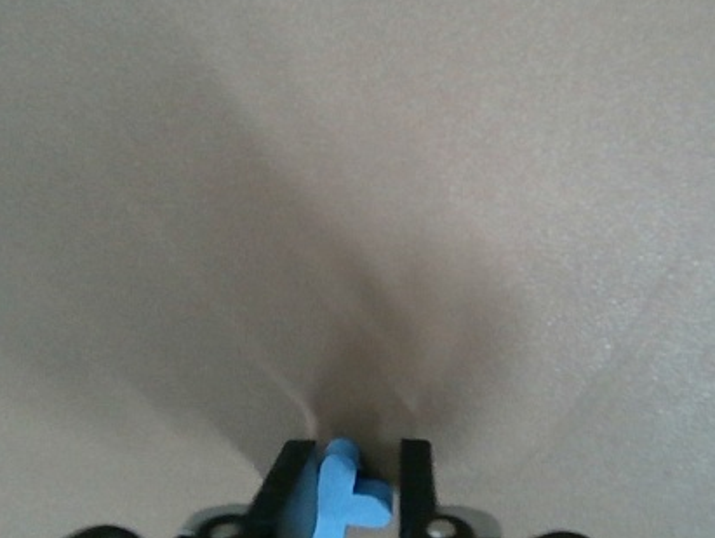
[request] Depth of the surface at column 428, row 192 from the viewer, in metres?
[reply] Roughly 0.145 metres from the viewpoint.
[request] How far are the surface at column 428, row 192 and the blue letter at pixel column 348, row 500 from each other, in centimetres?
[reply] 7.3 centimetres
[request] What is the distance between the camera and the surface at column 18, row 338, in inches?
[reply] 6.4 inches or so.
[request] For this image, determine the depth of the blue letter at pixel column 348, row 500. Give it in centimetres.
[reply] Roughly 15.7 centimetres from the viewpoint.
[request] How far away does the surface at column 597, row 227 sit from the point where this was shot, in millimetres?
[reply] Maybe 144 millimetres.
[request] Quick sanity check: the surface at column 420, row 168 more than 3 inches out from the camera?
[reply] Yes
